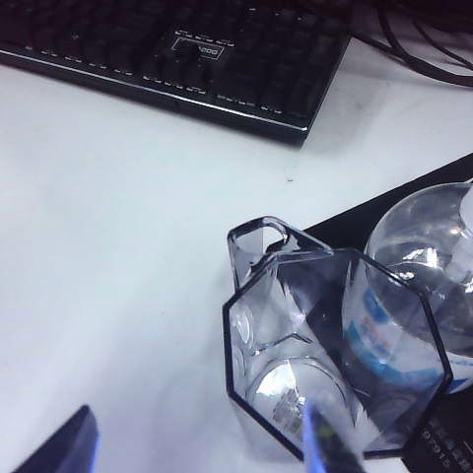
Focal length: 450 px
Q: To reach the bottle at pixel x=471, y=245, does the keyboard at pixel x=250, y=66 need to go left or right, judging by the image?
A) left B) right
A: B
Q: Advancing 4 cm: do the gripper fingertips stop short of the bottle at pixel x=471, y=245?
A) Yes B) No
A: A
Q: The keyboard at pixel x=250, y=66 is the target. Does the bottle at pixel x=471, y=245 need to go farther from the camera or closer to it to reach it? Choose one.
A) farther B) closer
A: A
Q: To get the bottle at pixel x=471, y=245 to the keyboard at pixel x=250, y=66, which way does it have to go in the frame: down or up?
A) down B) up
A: B
